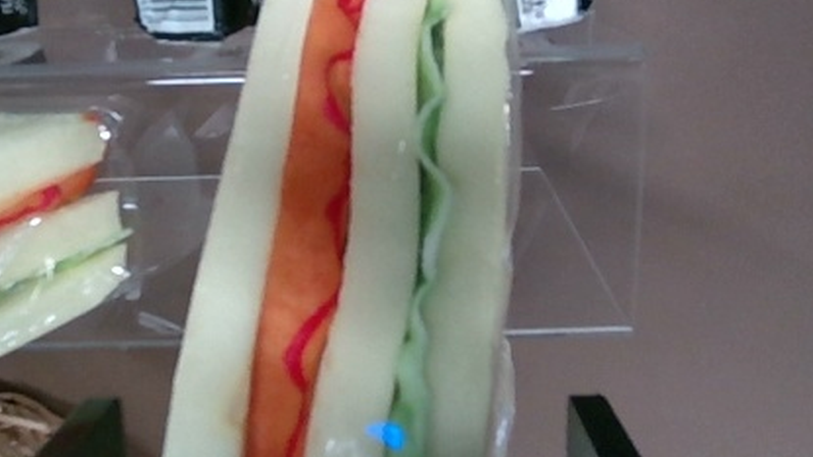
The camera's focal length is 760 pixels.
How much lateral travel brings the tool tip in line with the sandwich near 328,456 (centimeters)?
Left: 0.1 cm.
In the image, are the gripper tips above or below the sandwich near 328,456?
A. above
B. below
A
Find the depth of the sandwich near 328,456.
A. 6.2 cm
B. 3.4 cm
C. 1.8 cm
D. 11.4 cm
D
